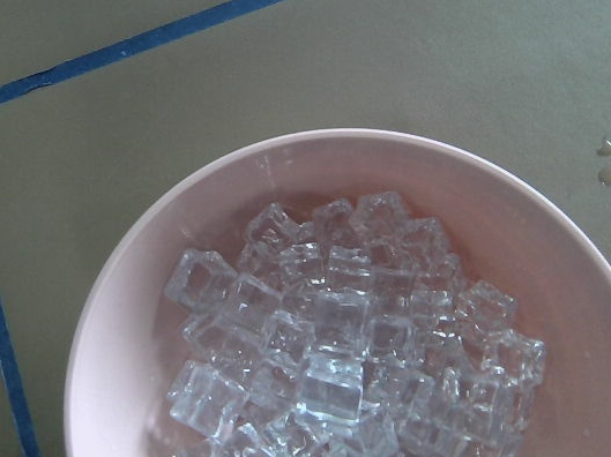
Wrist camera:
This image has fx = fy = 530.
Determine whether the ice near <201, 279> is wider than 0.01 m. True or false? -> true
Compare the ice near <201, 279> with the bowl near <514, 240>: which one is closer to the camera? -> Looks like the bowl.
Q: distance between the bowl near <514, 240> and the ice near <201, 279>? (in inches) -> Looks like 5.2 in.
